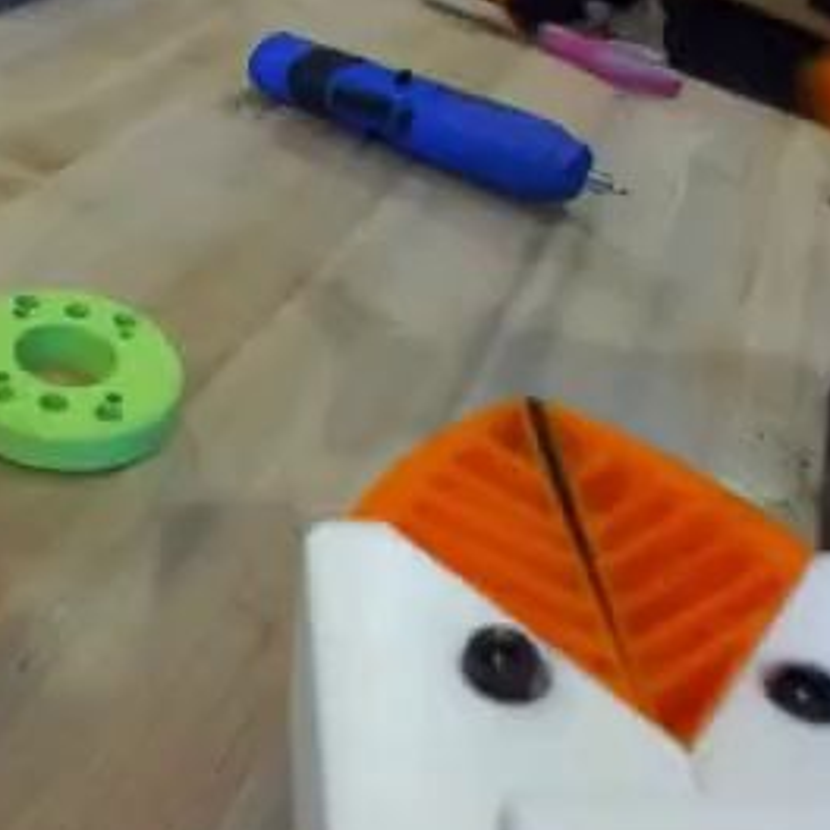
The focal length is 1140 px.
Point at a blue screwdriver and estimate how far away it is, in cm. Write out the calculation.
Position in the image: (419, 124)
Edges: (251, 60), (592, 181)
Apparent size = sqrt((592 - 251)^2 + (181 - 60)^2) = 362 px
Real size: about 20.9 cm
Depth = focal length * real size / apparent size = 1140 * 20.9 / 362 = 65.8 cm
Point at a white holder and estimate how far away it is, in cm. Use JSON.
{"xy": [636, 759], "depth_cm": 10.1}
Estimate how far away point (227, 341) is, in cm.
48.6
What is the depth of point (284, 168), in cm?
62.6
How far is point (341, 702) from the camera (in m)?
0.106
